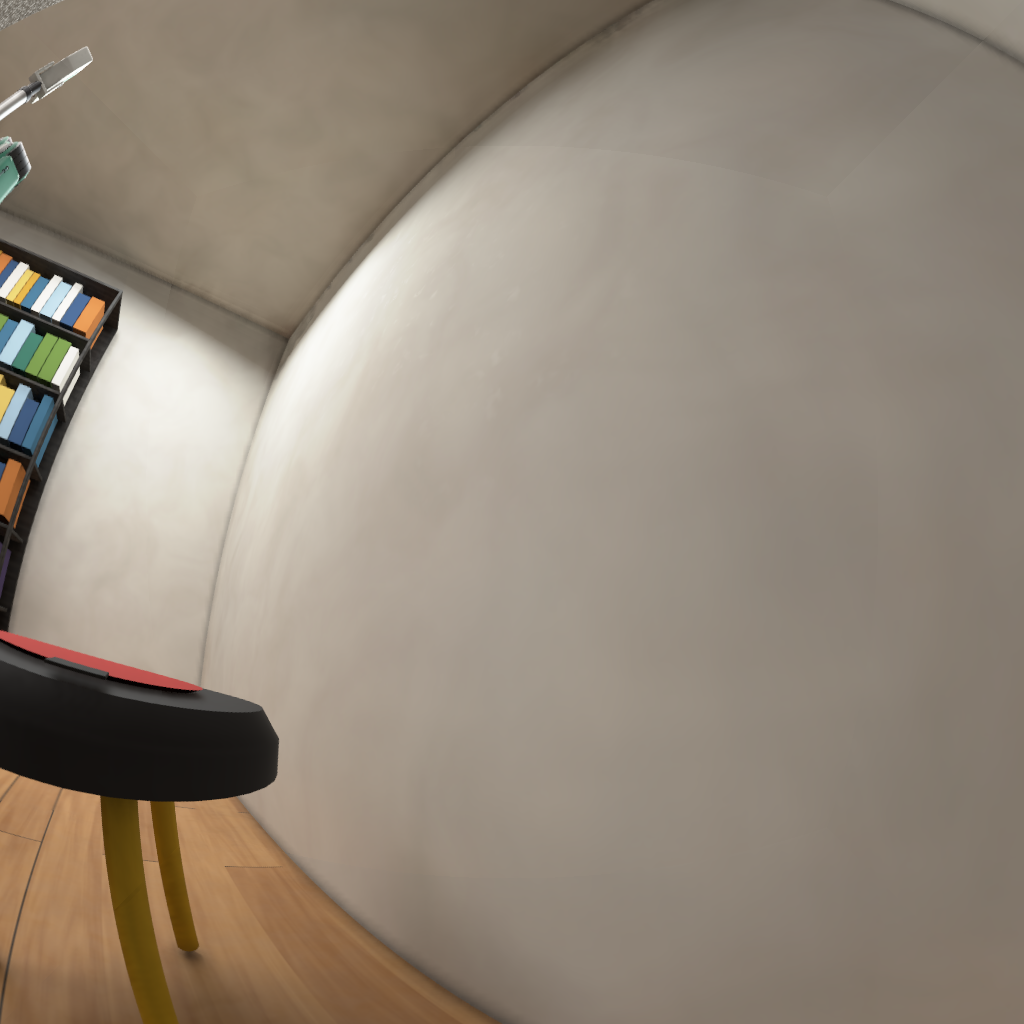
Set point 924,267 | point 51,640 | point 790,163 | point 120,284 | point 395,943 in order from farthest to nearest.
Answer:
point 120,284, point 51,640, point 395,943, point 790,163, point 924,267

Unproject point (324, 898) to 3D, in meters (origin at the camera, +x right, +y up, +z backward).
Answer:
(-0.375, -0.774, -0.654)

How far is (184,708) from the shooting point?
0.891 ft

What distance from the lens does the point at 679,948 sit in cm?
27.4

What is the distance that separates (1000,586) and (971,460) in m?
0.10

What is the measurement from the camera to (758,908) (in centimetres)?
25.0

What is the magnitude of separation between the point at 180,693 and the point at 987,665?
27.99 inches

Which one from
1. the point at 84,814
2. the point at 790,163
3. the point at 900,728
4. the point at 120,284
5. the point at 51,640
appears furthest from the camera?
the point at 120,284

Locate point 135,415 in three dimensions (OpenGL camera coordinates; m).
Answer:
(-2.189, 0.561, -2.054)

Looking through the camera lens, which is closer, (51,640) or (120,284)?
(51,640)

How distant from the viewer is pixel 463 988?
39.7 cm

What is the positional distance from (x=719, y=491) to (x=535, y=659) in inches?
10.83

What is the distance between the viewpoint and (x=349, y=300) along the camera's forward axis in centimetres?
184.8

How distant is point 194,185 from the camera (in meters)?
1.68

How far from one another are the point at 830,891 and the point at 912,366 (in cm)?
45.0

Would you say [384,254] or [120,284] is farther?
[120,284]

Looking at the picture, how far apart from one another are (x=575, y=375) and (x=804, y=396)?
1.048ft

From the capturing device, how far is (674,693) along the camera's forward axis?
38.8 centimetres

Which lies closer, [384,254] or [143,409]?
[384,254]

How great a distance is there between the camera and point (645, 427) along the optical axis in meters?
0.51

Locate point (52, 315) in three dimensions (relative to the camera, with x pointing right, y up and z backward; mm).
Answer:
(-2423, 1036, -1438)

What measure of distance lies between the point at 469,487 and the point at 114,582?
234.0cm

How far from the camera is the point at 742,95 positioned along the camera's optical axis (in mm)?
525
